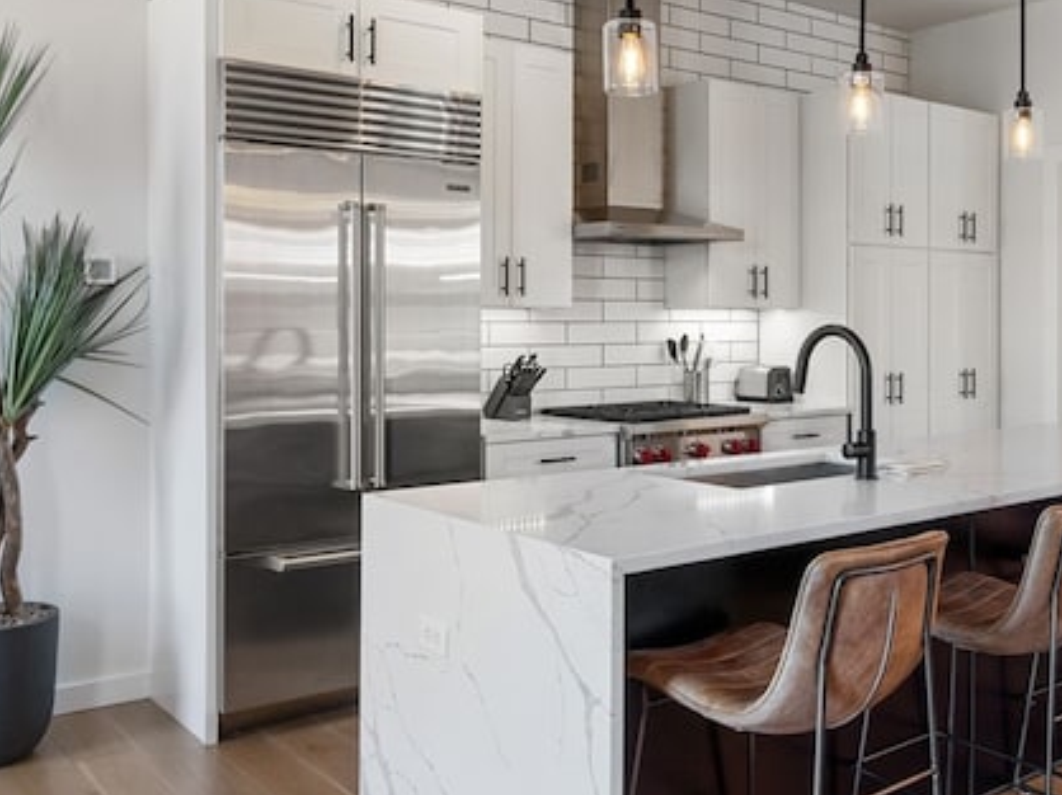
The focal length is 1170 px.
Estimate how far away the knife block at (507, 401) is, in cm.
484.0
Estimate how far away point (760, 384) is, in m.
5.547
